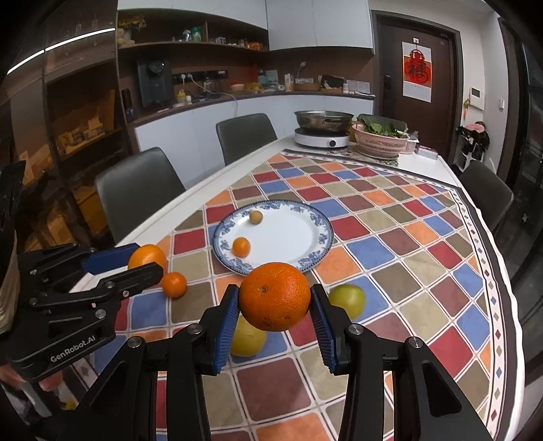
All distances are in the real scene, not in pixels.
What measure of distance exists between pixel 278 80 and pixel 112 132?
1.93 meters

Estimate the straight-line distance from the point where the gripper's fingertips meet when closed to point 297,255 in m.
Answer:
0.22

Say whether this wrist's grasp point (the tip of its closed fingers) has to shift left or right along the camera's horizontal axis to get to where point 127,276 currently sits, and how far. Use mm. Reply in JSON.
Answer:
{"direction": "left", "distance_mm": 102}

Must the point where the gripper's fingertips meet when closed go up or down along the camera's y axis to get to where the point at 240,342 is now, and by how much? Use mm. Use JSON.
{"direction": "down", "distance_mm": 78}

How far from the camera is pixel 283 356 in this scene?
218 mm

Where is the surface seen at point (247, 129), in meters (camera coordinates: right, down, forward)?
(-0.142, -0.539, 0.987)

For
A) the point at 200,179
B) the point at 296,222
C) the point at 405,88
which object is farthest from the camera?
the point at 405,88

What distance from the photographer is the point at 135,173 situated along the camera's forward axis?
732 mm

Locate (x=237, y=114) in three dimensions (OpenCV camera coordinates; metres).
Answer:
(-0.272, -0.864, 1.327)

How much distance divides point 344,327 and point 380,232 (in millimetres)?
354

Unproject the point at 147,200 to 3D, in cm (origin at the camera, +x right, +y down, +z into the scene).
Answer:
(-55.3, -14.3, 77.7)

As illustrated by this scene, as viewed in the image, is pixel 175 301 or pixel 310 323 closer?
pixel 310 323

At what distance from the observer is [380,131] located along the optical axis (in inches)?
29.69

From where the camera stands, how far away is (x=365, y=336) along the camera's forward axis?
71 mm

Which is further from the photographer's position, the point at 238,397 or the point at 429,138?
the point at 429,138

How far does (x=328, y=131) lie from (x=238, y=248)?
686 millimetres

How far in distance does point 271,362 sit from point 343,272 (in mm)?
176

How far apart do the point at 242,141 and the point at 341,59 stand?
164.8 cm

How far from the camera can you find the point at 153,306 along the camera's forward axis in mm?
276

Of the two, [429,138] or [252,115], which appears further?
[429,138]

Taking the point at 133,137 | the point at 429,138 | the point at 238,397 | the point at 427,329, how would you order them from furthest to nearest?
1. the point at 429,138
2. the point at 133,137
3. the point at 427,329
4. the point at 238,397

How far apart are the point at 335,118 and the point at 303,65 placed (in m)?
1.68

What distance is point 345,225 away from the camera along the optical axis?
0.41m

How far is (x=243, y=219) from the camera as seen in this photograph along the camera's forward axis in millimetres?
430

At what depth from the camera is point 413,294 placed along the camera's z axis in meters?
0.26

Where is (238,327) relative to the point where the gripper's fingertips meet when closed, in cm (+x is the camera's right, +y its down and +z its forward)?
(-4.0, 6.4, 7.6)

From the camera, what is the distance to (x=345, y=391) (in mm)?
173
